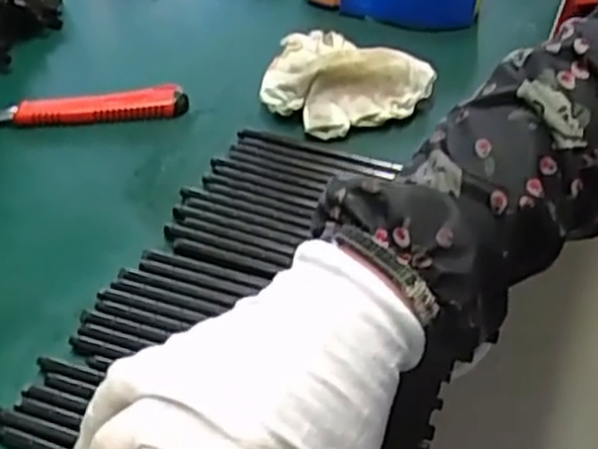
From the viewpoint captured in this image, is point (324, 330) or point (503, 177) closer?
point (324, 330)

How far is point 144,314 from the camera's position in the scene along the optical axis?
37.7 centimetres

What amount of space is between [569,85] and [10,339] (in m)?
0.283

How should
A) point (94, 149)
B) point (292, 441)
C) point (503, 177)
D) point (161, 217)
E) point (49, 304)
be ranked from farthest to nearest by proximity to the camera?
1. point (94, 149)
2. point (161, 217)
3. point (49, 304)
4. point (503, 177)
5. point (292, 441)

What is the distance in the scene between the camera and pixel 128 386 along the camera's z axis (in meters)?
0.287

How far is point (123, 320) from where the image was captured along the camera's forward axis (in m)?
0.373

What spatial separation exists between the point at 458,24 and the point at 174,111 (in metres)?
0.247

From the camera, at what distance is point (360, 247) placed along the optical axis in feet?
0.958

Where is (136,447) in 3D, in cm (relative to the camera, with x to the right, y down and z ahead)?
(-5.8, 7.9, 26.6)

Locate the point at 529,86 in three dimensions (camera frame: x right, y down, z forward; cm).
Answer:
(9.3, -5.6, 31.4)

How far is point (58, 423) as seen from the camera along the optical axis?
33.1 cm

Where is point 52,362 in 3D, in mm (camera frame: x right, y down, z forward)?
(-117, 66, 355)

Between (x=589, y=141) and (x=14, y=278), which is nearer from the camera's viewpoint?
(x=589, y=141)

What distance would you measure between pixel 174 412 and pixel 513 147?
6.58 inches

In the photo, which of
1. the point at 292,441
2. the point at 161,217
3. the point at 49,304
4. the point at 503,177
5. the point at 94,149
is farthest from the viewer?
the point at 94,149

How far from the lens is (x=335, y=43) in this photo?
55.9cm

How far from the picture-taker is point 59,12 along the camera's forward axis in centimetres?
61.2

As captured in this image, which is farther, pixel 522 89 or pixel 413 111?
pixel 413 111

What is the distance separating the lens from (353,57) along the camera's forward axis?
49.9 centimetres

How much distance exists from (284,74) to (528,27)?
0.223 m

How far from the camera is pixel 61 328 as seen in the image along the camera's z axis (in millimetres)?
373

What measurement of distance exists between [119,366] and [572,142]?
0.198 meters

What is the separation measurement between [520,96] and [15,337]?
26.1 centimetres
